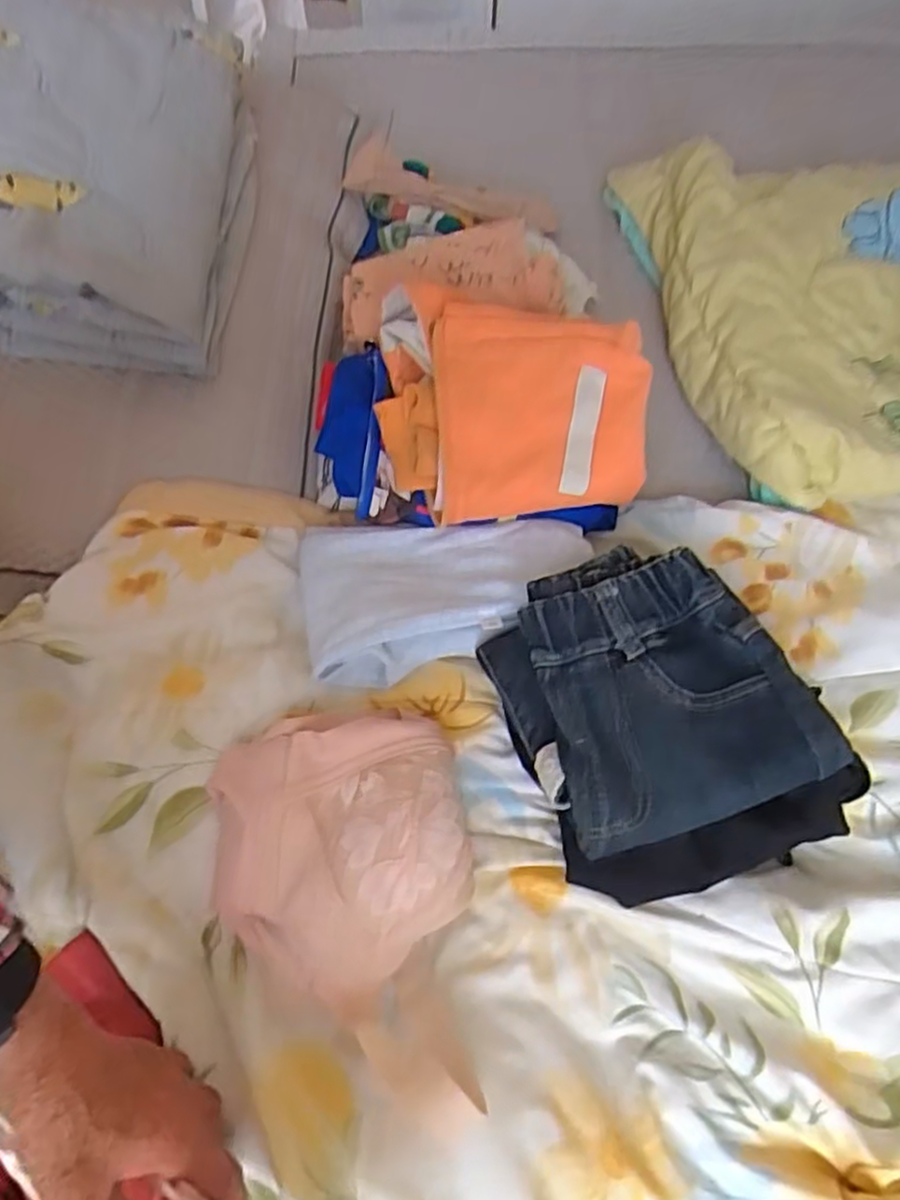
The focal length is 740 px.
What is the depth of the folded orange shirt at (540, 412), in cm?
57.6
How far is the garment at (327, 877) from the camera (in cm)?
44.8
